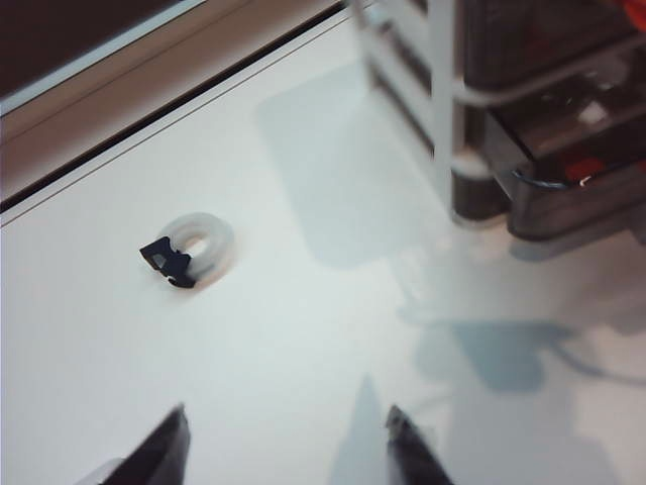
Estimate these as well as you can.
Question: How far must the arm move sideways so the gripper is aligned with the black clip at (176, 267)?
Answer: left by 9.3 cm

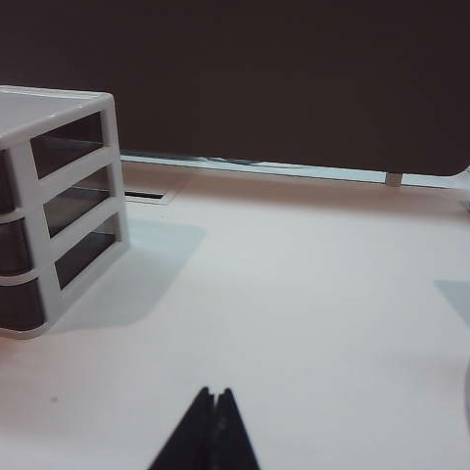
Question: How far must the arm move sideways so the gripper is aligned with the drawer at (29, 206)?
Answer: left by 15.9 cm

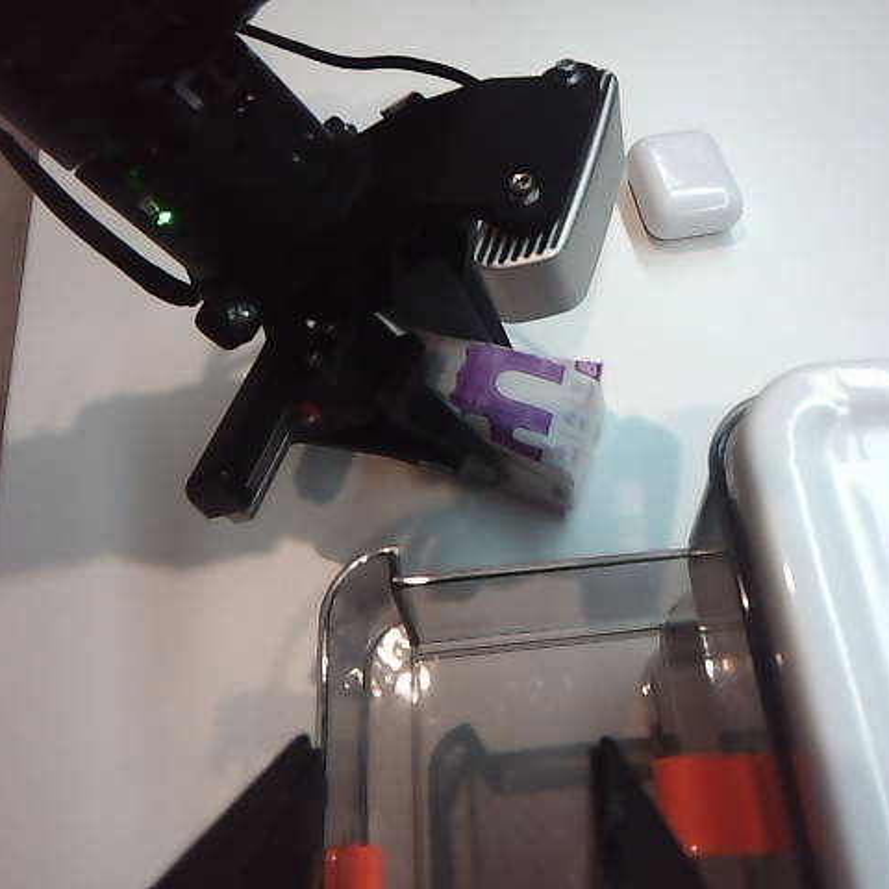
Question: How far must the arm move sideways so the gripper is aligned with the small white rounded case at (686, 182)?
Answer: right by 6.6 cm

